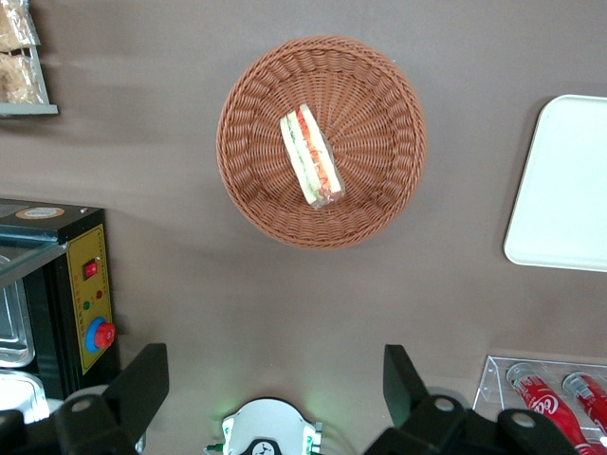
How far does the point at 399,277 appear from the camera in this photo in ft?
2.078

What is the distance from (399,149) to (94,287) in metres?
0.536

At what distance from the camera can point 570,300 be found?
2.082ft

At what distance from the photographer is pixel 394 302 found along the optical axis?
65.0cm

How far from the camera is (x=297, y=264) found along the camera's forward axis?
2.078ft

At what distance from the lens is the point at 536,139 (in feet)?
1.788

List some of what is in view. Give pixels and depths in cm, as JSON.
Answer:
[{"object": "yellow panel", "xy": [88, 299], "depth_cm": 58.8}, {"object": "tray", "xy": [560, 190], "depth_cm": 57.2}, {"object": "sandwich", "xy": [312, 156], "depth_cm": 47.7}]

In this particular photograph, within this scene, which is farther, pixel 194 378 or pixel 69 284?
pixel 194 378

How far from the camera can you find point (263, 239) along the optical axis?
62.1cm

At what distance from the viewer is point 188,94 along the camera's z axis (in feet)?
1.803

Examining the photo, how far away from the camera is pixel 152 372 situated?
0.133 m

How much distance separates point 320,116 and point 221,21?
19.1cm

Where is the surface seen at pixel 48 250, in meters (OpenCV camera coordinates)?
(-0.345, 0.025, 0.490)

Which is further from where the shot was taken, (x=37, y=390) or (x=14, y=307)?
(x=37, y=390)

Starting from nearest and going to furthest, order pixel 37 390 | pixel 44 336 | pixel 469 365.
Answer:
pixel 44 336 < pixel 37 390 < pixel 469 365

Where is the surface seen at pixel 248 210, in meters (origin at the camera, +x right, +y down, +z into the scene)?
(-0.085, -0.032, 0.548)

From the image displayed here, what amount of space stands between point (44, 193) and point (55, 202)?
0.022 meters

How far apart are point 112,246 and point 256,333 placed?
0.974ft
